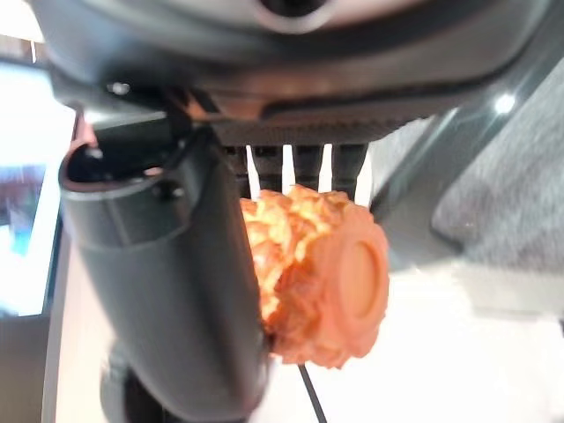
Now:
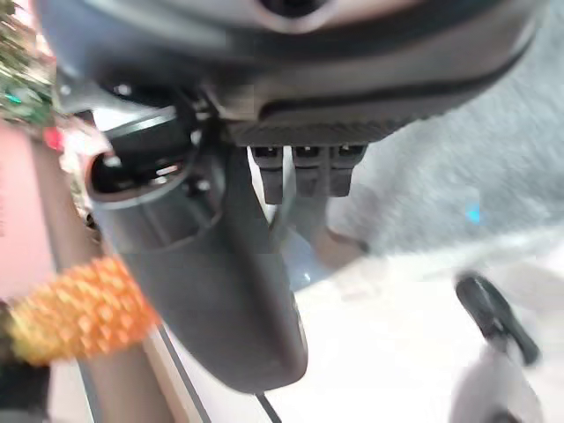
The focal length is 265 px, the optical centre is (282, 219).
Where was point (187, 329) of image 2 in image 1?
on the gripper
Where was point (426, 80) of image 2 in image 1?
on the gripper
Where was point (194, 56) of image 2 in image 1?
on the gripper
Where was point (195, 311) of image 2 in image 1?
on the gripper
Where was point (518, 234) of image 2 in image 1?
out of view
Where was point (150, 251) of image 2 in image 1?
on the gripper
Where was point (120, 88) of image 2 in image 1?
on the gripper
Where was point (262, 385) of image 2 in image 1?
on the gripper
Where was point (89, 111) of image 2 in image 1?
on the gripper
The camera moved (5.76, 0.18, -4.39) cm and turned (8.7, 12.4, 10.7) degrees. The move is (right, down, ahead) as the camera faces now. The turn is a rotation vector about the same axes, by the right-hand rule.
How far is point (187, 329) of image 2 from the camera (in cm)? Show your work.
In image 1: it moves with the camera, so can't triangulate
Depth ≈ 7.1 cm
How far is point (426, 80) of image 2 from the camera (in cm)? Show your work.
In image 1: it moves with the camera, so can't triangulate
Depth ≈ 4.5 cm
